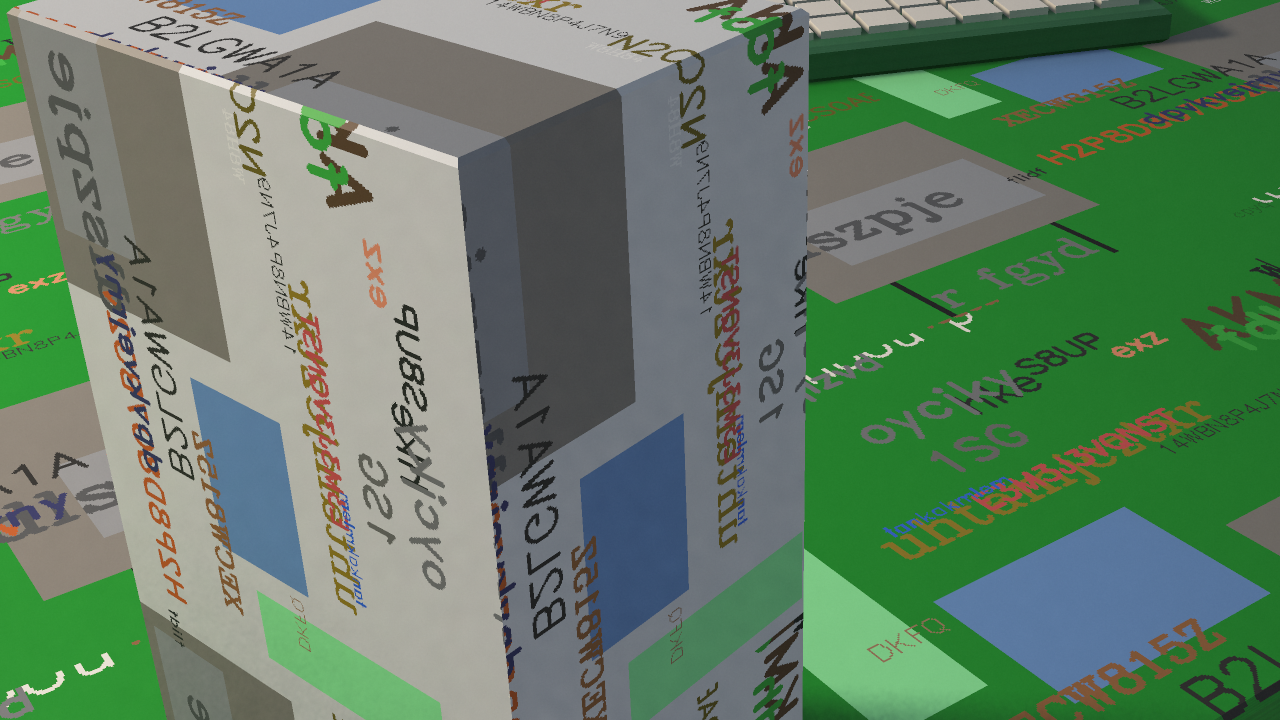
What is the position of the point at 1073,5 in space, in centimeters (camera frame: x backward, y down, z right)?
(-67.3, -13.8, 16.9)

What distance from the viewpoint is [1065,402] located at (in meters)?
0.45

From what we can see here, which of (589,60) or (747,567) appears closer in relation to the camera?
(589,60)

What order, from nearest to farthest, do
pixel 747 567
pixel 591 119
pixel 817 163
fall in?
1. pixel 591 119
2. pixel 747 567
3. pixel 817 163

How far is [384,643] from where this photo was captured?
0.799 feet

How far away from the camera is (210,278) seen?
235 mm

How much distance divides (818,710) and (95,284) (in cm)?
16.9

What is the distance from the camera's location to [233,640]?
0.907 feet

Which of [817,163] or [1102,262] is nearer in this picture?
[1102,262]

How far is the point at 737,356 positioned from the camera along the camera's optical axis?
0.24 metres

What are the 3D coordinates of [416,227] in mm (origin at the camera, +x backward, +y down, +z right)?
(-199, -15, -26)

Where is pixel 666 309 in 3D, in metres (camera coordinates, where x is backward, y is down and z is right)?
(-0.226, -0.007, 0.003)

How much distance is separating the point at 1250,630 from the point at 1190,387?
10.1 cm

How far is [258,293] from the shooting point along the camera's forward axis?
0.23 meters

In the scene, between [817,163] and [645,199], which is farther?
[817,163]

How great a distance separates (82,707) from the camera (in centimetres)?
35.8

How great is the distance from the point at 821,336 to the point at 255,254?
0.911ft

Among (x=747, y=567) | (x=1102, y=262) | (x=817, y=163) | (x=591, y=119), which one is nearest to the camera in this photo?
(x=591, y=119)

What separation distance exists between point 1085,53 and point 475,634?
0.51 meters

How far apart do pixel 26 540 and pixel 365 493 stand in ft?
0.70

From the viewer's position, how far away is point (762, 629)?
0.27 m

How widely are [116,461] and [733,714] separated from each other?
0.352 feet

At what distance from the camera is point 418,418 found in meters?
0.21
